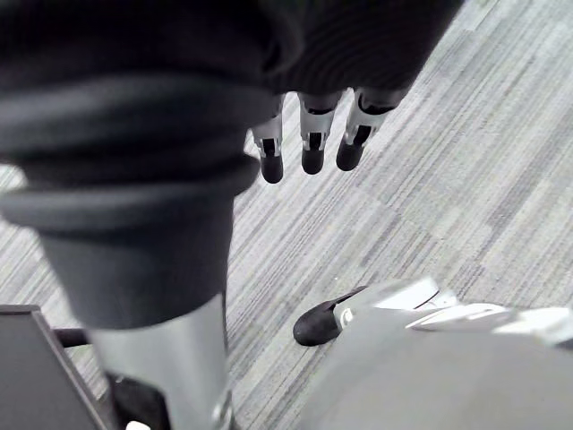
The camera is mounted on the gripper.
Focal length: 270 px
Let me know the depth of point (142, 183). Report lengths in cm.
Maybe 6.8 centimeters.
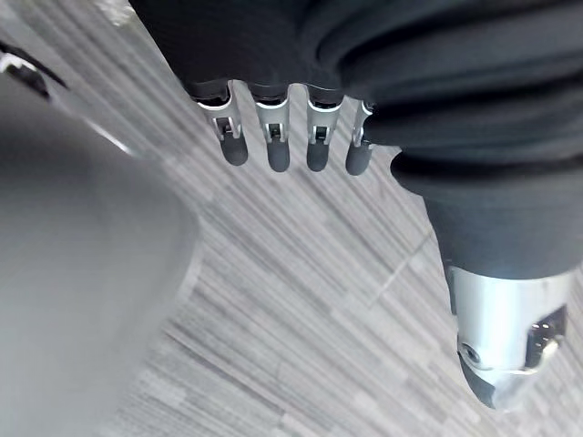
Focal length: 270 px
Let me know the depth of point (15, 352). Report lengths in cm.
Maybe 9.7 centimeters.
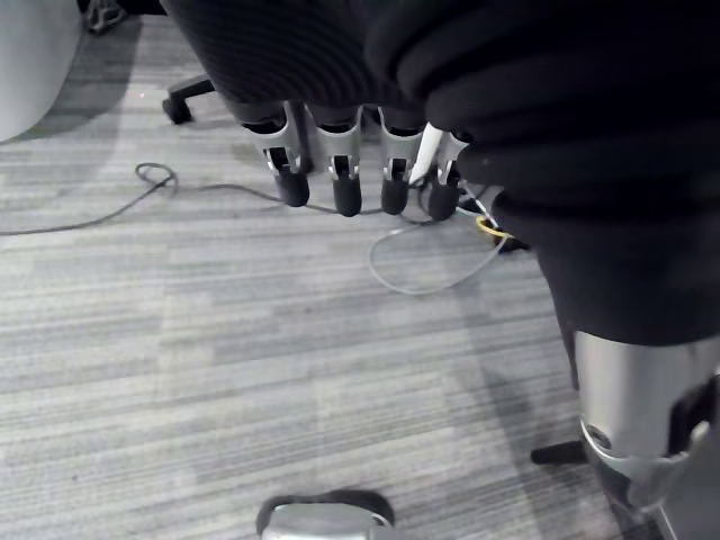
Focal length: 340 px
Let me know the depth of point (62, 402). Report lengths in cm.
Maybe 53.6 centimeters.
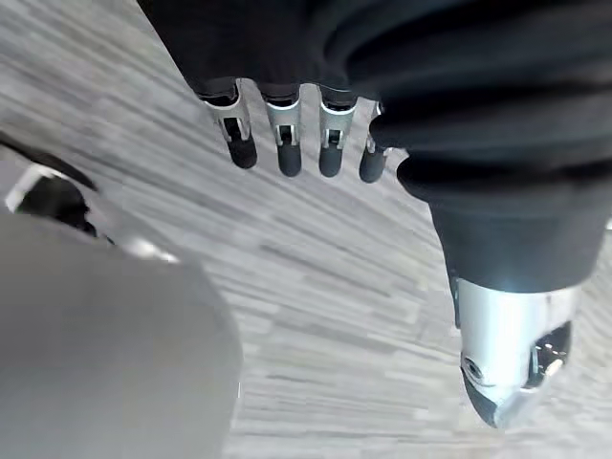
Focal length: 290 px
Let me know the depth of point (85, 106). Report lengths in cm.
Maybe 49.8 centimeters.
